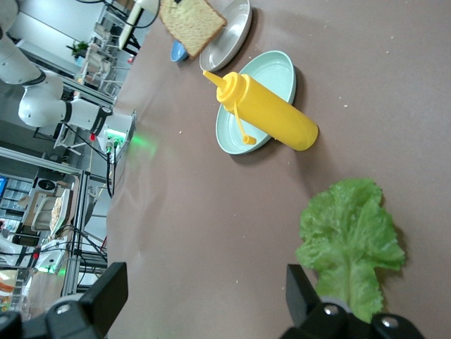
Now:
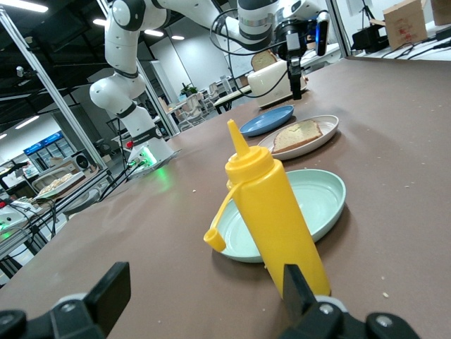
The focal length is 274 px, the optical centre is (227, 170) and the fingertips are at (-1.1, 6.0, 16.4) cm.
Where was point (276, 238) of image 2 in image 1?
[273, 118]
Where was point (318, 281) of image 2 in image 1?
[308, 125]
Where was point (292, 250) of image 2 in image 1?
[286, 119]
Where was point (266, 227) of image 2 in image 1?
[265, 116]
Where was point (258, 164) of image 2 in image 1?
[238, 85]
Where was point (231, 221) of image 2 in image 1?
[228, 130]
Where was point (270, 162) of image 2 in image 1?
[242, 78]
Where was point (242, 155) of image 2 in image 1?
[224, 86]
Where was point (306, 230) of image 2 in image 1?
[284, 102]
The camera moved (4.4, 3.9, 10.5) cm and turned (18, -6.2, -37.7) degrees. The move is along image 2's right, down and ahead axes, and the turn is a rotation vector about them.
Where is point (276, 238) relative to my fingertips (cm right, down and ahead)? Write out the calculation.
In image 1: (273, 118)
Lens distortion: small
Corrected for the turn = (273, 118) rotated by (-18, 6.2, 37.7) degrees = (298, 249)
Shift in x = 298 - 276 = 22 px
Pixels from centre = 298 - 227 = 71 px
Depth = (focal length * move right - pixels from centre * move ahead) / shift = (274 * 4.4 - 71 * 10.5) / 22 = (1205.6 - 745.5) / 22 = 460.1 / 22 = 20.9 cm
Right of the camera = (x - centre x) * depth / focal length = (276 - 227) * 20.9 / 274 = 3.7 cm
Down from the camera = (y - centre y) * depth / focal length = (238 - 170) * 20.9 / 274 = 5.2 cm
Offset = (right, down, depth) - fingertips = (3.7, 5.2, 20.9) - (-1.1, 6.0, 16.4) = (4.8, -0.8, 4.5) cm
If I closed now, would that point be between the fingertips? no
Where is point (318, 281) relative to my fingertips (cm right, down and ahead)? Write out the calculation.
In image 1: (308, 125)
Lens distortion: small
Corrected for the turn = (308, 125) rotated by (-18, 6.2, 37.7) degrees = (325, 279)
Shift in x = 325 - 318 = 7 px, too small to triangulate
Depth by eye ≈ 23.0 cm
Right of the camera = (x - centre x) * depth / focal length = (318 - 227) * 23.0 / 274 = 7.6 cm
Down from the camera = (y - centre y) * depth / focal length = (281 - 170) * 23.0 / 274 = 9.3 cm
Offset = (right, down, depth) - fingertips = (7.6, 9.3, 23.0) - (-1.1, 6.0, 16.4) = (8.7, 3.3, 6.6) cm
If I closed now, would that point be between the fingertips? no
